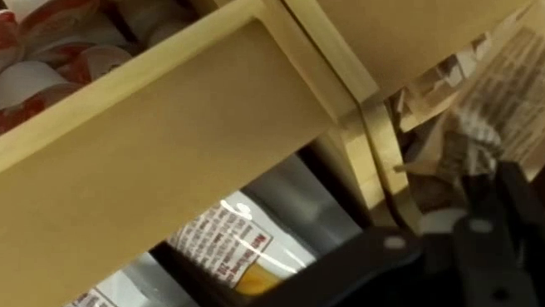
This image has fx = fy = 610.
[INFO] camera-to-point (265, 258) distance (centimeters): 20
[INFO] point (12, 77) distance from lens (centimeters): 28
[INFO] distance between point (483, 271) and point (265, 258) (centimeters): 11
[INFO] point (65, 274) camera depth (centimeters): 18
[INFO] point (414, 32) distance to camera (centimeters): 19
